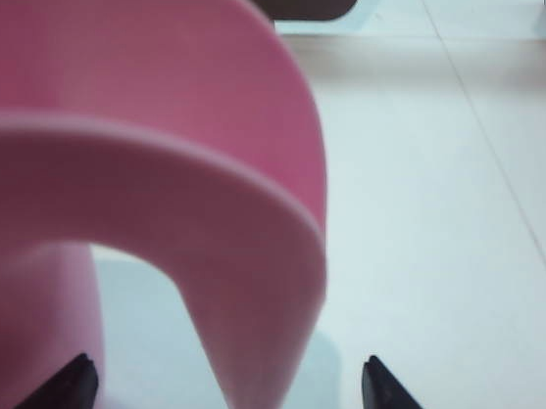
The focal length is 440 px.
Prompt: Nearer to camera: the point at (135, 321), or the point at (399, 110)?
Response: the point at (135, 321)

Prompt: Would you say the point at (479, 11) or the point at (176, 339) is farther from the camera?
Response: the point at (479, 11)

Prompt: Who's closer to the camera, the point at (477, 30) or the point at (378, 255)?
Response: the point at (378, 255)

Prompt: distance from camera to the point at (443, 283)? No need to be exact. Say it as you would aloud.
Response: twenty-eight centimetres

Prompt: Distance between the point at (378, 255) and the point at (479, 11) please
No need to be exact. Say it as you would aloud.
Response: forty-three centimetres

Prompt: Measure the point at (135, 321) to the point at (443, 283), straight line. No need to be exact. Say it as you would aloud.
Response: nineteen centimetres

